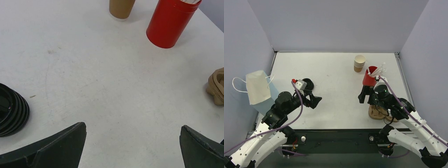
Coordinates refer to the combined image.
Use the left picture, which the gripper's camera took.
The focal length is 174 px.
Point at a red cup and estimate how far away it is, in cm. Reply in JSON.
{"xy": [171, 22], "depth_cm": 46.7}
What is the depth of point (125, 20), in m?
0.555
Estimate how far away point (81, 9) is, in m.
0.521
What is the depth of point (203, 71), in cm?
55.7
